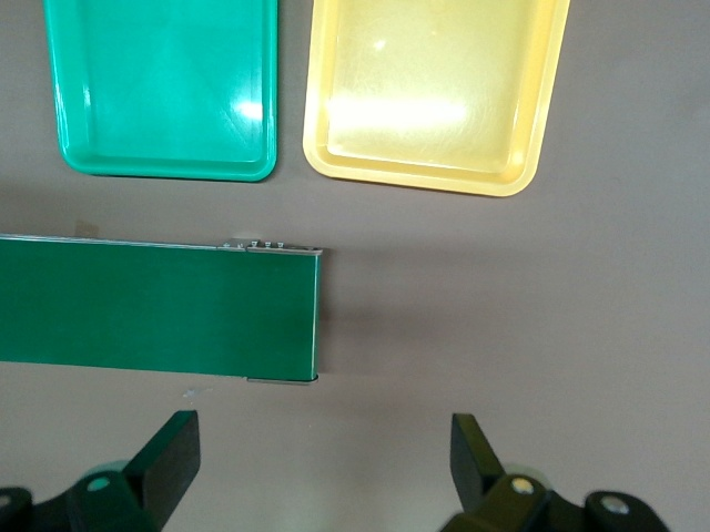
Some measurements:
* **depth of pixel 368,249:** 535 mm
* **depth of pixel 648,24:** 468 mm
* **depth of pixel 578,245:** 527 mm
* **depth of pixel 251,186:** 521 mm
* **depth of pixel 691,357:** 556 mm
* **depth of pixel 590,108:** 490 mm
